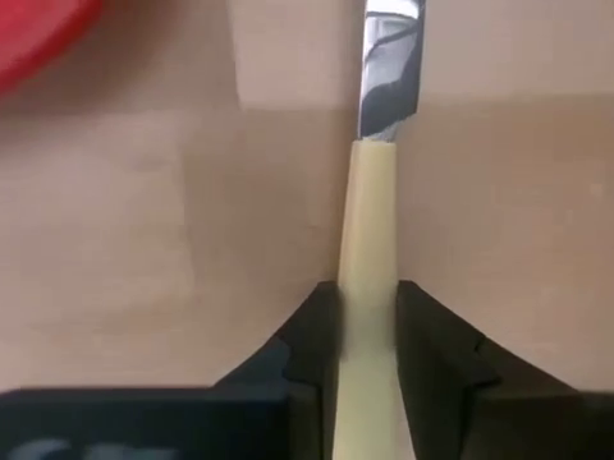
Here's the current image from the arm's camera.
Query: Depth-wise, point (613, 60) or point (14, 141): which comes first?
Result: point (14, 141)
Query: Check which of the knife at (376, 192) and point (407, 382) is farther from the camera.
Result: knife at (376, 192)
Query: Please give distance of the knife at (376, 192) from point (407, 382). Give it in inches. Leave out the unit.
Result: 1.9
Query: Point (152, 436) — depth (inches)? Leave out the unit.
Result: 1.4
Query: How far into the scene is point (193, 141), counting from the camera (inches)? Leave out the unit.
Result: 4.1
